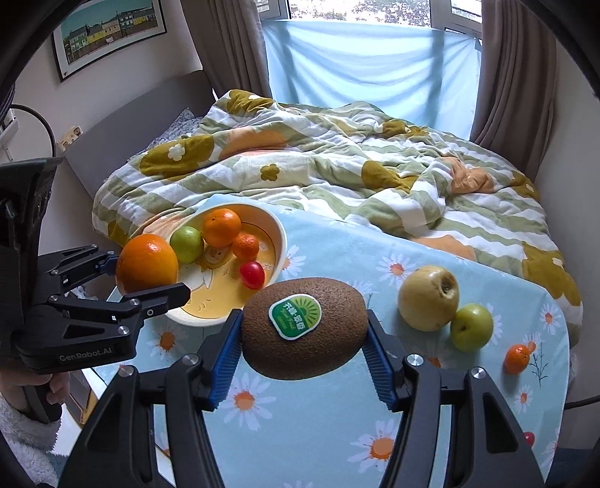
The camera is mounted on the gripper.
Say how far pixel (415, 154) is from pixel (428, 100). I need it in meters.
Roughly 0.628 m in a straight line.
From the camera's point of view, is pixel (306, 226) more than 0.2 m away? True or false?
true
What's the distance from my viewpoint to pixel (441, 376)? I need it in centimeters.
Somewhere near 6.5 cm.
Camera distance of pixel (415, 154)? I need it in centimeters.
The depth is 75.1 cm.
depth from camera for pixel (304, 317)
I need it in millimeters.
95 mm or so.
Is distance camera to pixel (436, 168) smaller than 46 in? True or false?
true
